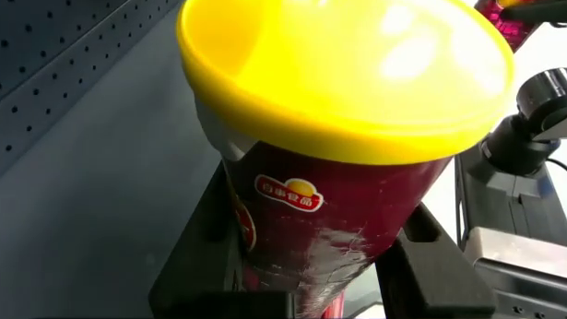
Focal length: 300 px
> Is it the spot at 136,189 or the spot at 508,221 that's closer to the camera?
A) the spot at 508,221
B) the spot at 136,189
B
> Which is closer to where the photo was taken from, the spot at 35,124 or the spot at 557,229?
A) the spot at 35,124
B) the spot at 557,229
A
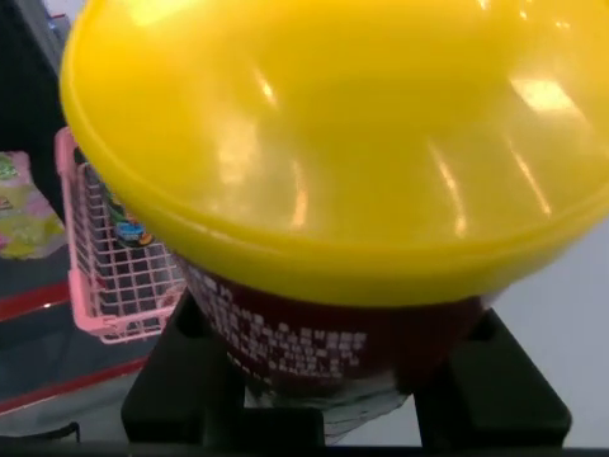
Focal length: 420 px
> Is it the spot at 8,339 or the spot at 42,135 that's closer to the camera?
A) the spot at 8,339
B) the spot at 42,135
B
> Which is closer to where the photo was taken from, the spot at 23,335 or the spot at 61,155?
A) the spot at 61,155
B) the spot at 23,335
A
